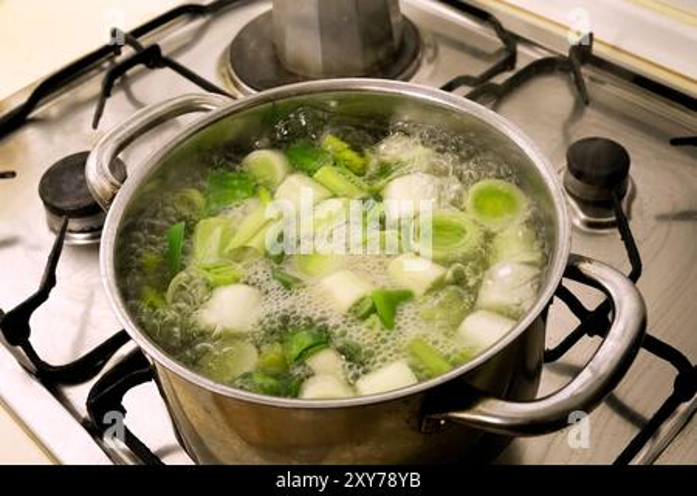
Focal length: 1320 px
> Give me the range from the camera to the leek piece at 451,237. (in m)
0.665 m
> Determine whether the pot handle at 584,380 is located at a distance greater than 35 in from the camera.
nope
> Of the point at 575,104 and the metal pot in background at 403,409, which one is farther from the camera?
the point at 575,104
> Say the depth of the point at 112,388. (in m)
0.669 m
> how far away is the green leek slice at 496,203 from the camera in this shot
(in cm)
67.6 cm
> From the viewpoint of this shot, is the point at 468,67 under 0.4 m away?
nope
